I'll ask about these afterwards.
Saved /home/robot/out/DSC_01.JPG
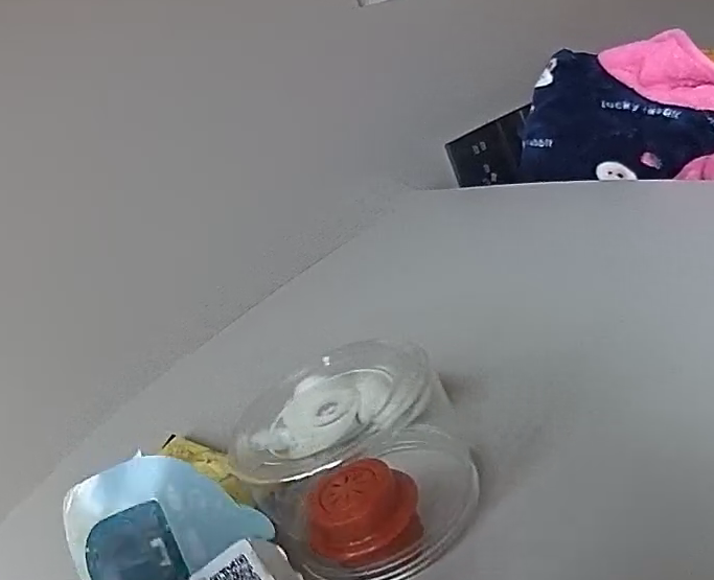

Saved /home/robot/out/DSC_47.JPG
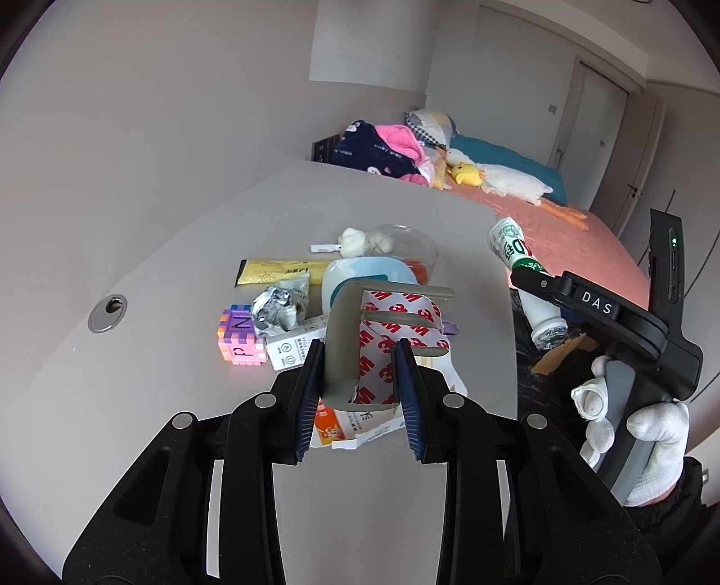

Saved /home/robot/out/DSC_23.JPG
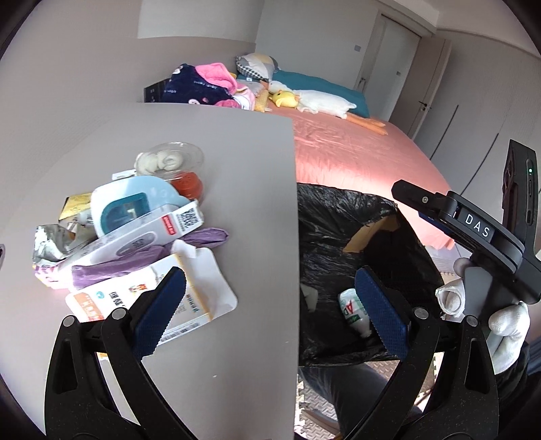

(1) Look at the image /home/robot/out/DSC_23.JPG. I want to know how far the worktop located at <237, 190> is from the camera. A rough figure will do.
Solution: 29 cm
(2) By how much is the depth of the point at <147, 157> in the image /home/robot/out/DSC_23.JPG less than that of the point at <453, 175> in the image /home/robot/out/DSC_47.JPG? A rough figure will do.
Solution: 132 cm
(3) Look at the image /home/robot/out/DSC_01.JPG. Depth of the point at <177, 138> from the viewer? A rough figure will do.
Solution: 54 cm
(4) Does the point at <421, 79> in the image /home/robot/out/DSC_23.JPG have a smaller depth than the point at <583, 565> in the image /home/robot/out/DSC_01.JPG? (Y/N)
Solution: N
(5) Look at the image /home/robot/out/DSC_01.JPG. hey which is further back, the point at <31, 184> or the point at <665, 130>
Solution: The point at <665, 130>
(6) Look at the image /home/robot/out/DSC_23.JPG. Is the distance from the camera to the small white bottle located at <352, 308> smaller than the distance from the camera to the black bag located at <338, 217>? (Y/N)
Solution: Y
